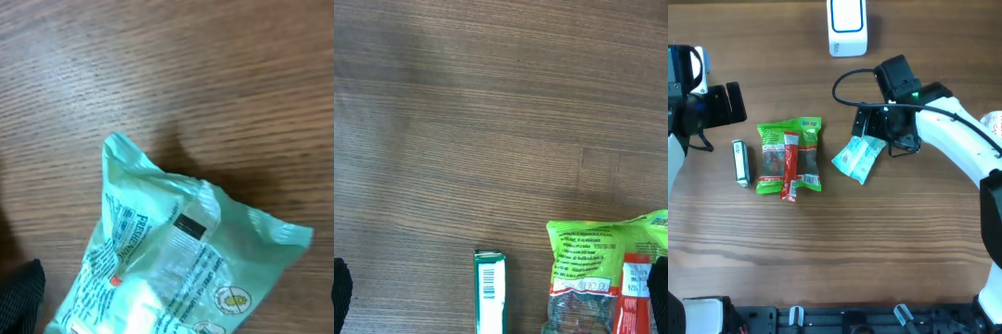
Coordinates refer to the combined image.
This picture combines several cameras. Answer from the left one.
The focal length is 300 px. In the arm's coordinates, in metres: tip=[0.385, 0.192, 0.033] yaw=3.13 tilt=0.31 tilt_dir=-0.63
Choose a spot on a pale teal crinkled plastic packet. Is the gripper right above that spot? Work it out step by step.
Pale teal crinkled plastic packet: at (171, 260)
Spot straight below the gripper: (189, 272)
Error right in the image ≈ -0.006 m
Error up in the image ≈ 0.003 m
Image right, in the arm's axes = (cos(yaw), sin(yaw)) = (cos(3.13), sin(3.13)) = (-1.000, 0.012)
Image up, in the arm's axes = (-sin(yaw), cos(yaw)) = (-0.012, -1.000)
Move = error right × image right + error up × image up = -0.006 × (-1.000, 0.012) + 0.003 × (-0.012, -1.000) = (0.006, -0.003) m
Goal = tip + move = (0.385, 0.192) + (0.006, -0.003) = (0.391, 0.189) m
Distance to move = √(0.006² + (-0.003)²) = 0.007 m
Lined up (within 0.02 m)? 0.007 < 0.02, so yes
